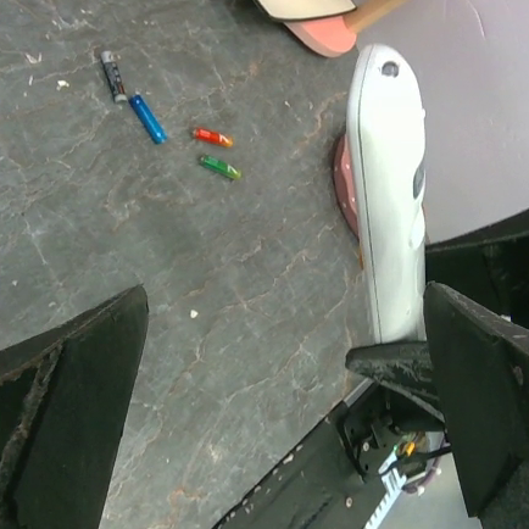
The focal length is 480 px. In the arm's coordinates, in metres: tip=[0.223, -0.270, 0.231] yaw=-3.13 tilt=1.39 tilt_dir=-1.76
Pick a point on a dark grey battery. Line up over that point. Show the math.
Dark grey battery: at (111, 71)
Where the gripper would land: (26, 377)
Error right in the picture ≈ 0.008 m
Error up in the picture ≈ 0.238 m
Picture right, in the arm's axes = (cos(yaw), sin(yaw)) = (cos(-3.13), sin(-3.13)) = (-1.000, -0.012)
Picture up, in the arm's axes = (-sin(yaw), cos(yaw)) = (0.012, -1.000)
Move = error right × picture right + error up × picture up = 0.008 × (-1.000, -0.012) + 0.238 × (0.012, -1.000) = (-0.005, -0.238) m
Target = tip + move = (0.223, -0.270) + (-0.005, -0.238) = (0.218, -0.508) m
Distance to move = √((-0.005)² + (-0.238)²) = 0.238 m
Lined up to begin with (within 0.02 m)? 0.238 ≥ 0.02, so no
